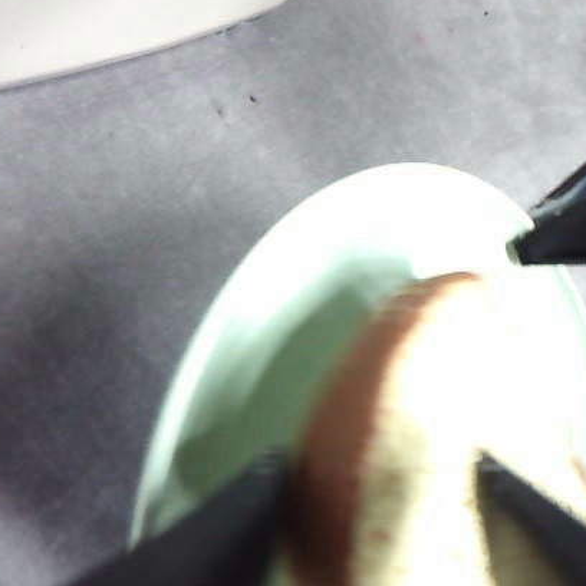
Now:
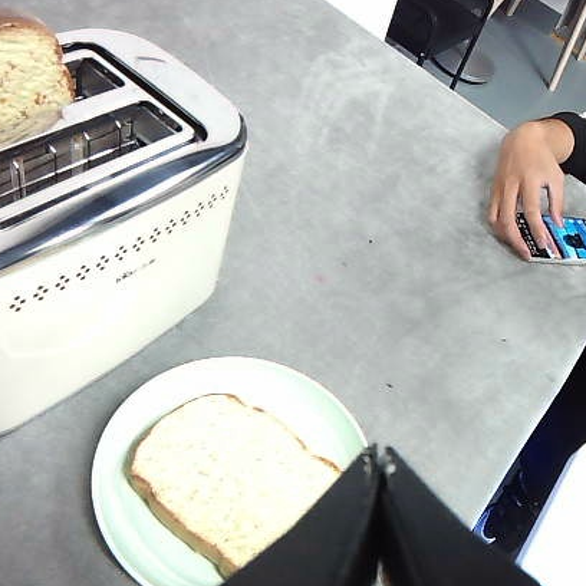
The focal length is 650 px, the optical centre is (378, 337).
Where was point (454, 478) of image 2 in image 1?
hidden
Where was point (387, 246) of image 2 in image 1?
[504, 27]
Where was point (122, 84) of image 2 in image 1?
out of view
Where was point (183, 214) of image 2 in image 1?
out of view
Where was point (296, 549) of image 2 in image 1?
on the gripper
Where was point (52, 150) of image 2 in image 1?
out of view
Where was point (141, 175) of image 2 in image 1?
out of view
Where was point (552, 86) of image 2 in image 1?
out of view
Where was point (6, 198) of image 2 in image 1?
out of view
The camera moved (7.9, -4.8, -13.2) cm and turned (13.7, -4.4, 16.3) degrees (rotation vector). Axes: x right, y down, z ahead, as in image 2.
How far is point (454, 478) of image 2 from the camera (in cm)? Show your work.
Match in image 1: hidden, so can't triangulate
Depth ≈ 55.5 cm
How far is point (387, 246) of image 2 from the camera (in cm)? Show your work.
Match in image 1: (504, 27)
Lens distortion: small
With the camera's turn undone = (504, 27) rotated by (-13.7, 4.4, -16.3) degrees = (478, 170)
Disparity in x = 478 - 387 = 91 px
Pixels from centre = 478 - 378 = 100 px
Depth = (focal length · move right - pixels from centre · move ahead) / disparity = (650 · 7.9 - 100 · (-13.2)) / 91 = (5135 - (-1320)) / 91 = 6455 / 91 = 70.9 cm
